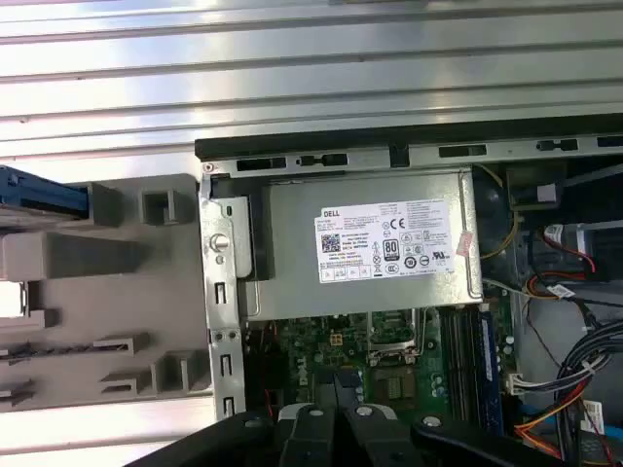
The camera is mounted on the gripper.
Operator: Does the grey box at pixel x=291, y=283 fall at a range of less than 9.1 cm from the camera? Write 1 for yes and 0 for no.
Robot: 0
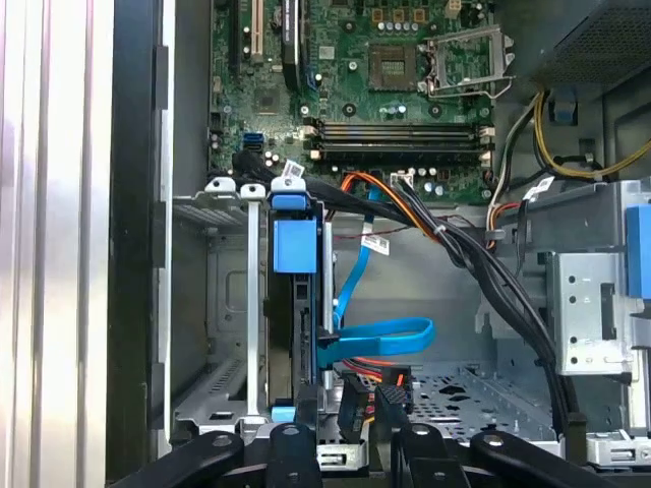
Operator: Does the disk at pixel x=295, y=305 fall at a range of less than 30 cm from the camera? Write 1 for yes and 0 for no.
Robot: 1
